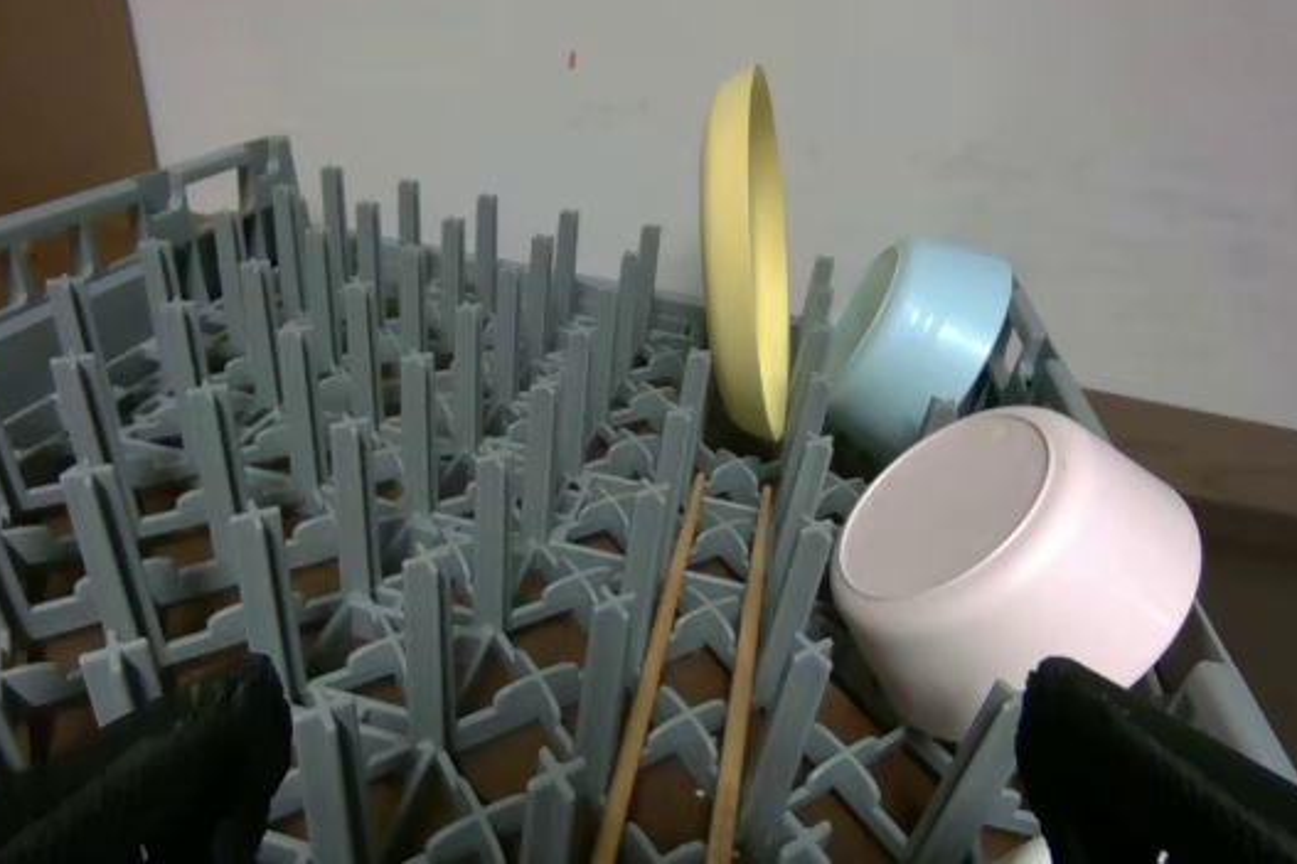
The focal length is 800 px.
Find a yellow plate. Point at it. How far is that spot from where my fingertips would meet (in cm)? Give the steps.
Where the fingertips would meet: pixel (636, 705), depth ~ 9.5 cm
Yellow plate: pixel (742, 252), depth ~ 32.2 cm
Ahead = object depth - fingertip depth = 32.2 - 9.5 = 22.7 cm
Right of the fingertips ~ 4.0 cm
Down from the fingertips ~ -10.2 cm
Straight-line distance = sqrt(ahead**2 + right**2 + down**2) = sqrt(22.7**2 + 4.0**2 + (-10.2)**2) = 25.2 cm
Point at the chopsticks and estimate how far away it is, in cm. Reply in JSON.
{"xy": [742, 643], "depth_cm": 29.9}
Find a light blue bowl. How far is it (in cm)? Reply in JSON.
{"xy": [921, 348], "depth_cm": 35.6}
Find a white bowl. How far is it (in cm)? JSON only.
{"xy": [1020, 569], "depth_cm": 22.2}
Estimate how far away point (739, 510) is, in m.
0.380
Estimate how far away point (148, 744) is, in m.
0.074
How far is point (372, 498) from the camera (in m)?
0.287
